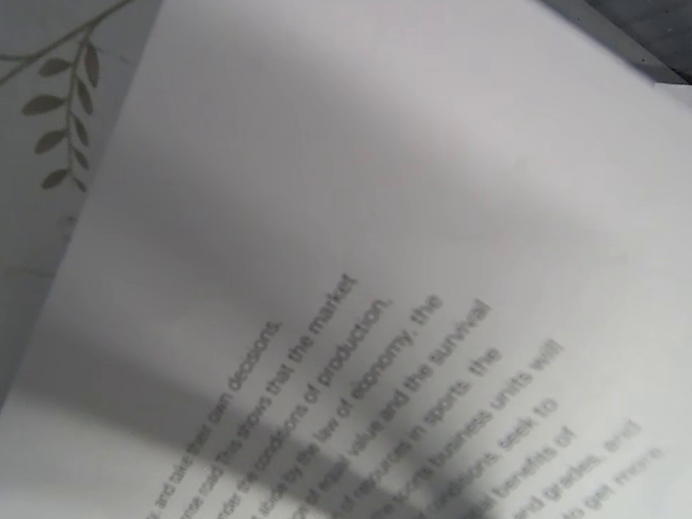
> Work out how far the point at column 569, row 195 is from the point at column 678, row 361. Give it in centimeters. Digits only.
3.2
> How far away does the point at column 678, row 361 sit from the point where this was shot, in centimeters? Digits only.
8.6
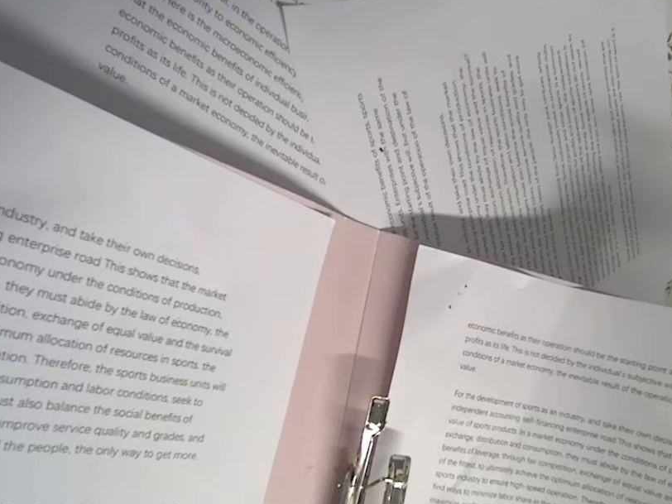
> Work out how far the point at column 141, row 482 is from the point at column 494, row 79. Give it in centimeters. Digits only.
24.9
> How far away does the point at column 494, row 79 sit from the point where this was shot, in centimeters? Digits only.
30.5
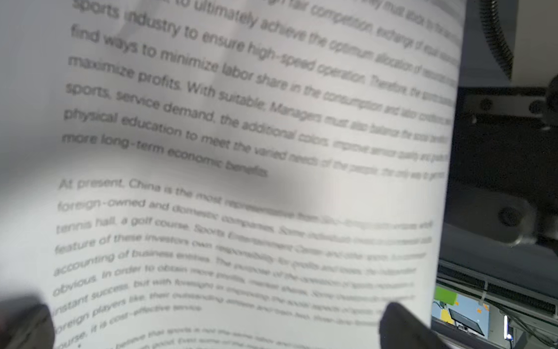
> Work out how far the point at column 241, row 47 is from the point at column 384, row 9. Give it in centimeters. Digits only.
4.6
> How far away does the point at column 238, row 175 sit from the point where this was shot, in centimeters? Digits only.
10.3
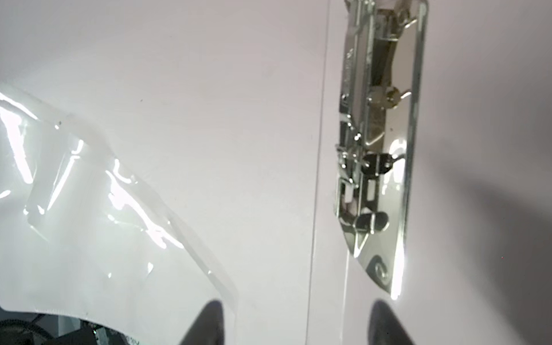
> Work out how far the point at column 176, row 253 is from the point at column 541, row 78. Give it in centimeters. Digits only.
18.6
> How far away does the point at column 464, row 332 sit from the point where this was shot, in centimeters? Digits only.
13.8
